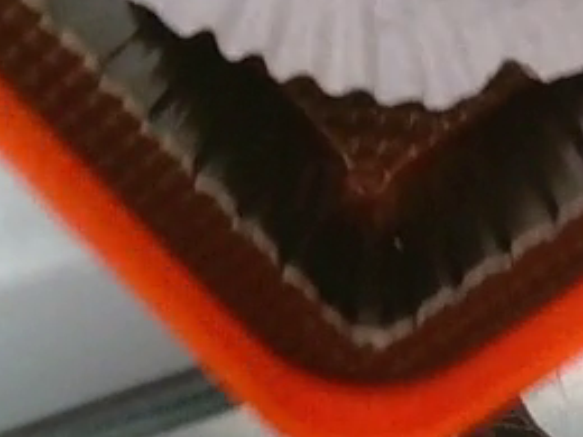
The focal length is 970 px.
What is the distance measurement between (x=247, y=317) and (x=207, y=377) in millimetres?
64

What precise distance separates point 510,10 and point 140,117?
0.055 meters

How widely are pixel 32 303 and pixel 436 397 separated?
8.2 centimetres

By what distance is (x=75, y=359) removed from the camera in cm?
15.7

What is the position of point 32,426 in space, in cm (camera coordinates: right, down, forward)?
(-4.0, 3.3, 15.9)

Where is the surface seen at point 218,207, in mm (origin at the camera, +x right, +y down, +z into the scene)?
(-7, -1, 98)

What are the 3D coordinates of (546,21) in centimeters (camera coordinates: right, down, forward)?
(3.4, -2.6, 12.5)

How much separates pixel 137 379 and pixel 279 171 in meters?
0.059

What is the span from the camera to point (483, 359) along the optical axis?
0.295ft

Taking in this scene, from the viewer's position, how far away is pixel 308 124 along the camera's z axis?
12.9 centimetres

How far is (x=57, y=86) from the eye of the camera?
0.090 m

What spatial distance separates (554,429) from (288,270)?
75mm

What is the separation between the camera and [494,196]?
10.8 cm

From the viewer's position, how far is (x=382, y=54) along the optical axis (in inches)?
5.00

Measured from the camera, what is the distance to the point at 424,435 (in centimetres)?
8.8

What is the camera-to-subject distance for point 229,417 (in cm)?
15.4

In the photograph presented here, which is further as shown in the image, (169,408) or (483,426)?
(169,408)

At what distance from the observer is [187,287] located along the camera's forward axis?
3.48 inches

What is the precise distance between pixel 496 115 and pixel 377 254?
0.083ft
